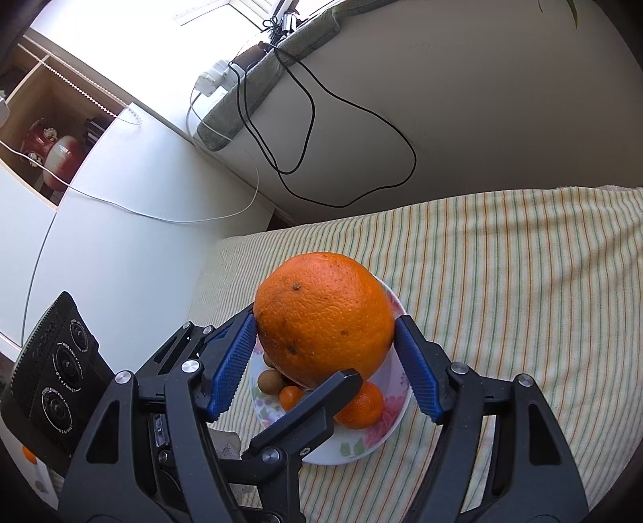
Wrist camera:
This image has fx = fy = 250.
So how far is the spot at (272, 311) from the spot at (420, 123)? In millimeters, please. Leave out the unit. 354
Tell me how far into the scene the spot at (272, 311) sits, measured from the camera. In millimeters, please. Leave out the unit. 106
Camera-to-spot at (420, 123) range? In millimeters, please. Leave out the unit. 319
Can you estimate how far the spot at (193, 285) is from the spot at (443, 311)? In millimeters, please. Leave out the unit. 514
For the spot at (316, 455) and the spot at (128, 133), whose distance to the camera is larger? spot at (128, 133)
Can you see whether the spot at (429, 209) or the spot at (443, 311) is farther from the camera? spot at (429, 209)
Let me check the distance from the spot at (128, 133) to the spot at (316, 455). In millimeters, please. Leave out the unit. 649
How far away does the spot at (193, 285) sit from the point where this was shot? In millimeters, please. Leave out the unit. 507
